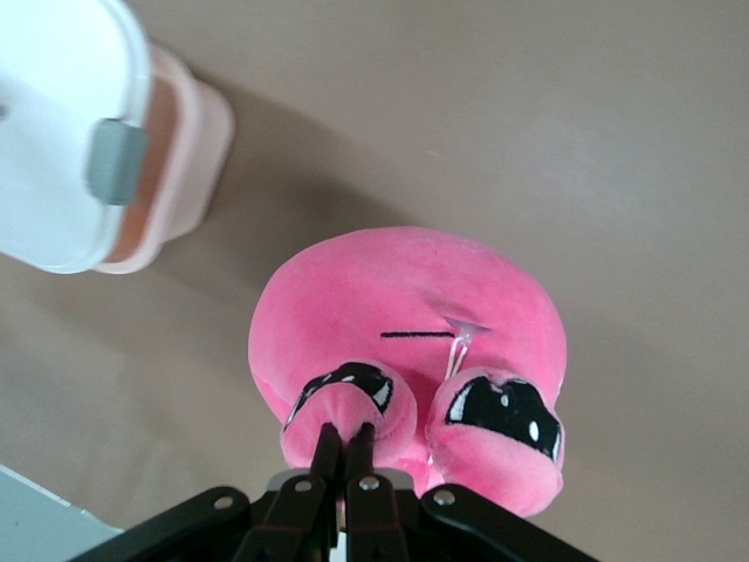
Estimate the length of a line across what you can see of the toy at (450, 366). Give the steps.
Real size ≈ 15.0 cm
Opposite edges: (251, 324), (559, 390)
Apparent size = √((559 - 251)² + (390 - 324)²) = 315 px
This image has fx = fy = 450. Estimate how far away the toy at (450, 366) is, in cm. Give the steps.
Depth = focal length × real size / apparent size = 450 × 15.0 / 315 = 21.4 cm
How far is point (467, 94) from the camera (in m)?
0.511
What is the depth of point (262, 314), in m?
0.228
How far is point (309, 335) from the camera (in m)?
0.210
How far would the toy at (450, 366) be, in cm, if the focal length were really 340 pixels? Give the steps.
Depth = focal length × real size / apparent size = 340 × 15.0 / 315 = 16.2 cm
